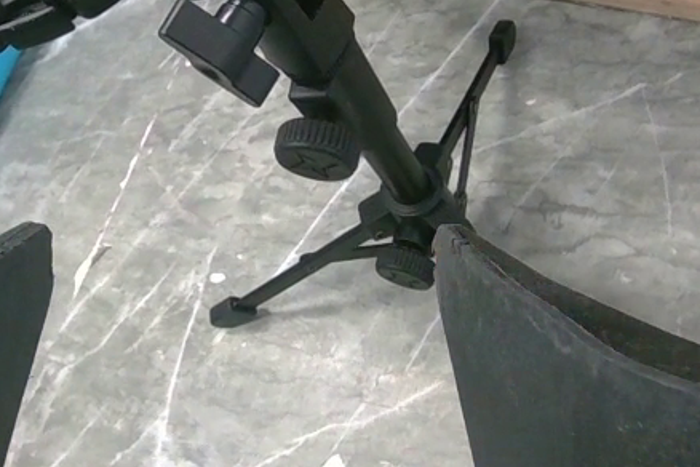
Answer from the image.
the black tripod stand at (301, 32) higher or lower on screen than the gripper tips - higher
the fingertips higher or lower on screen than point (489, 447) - higher
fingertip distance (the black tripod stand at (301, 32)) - 4.7 centimeters
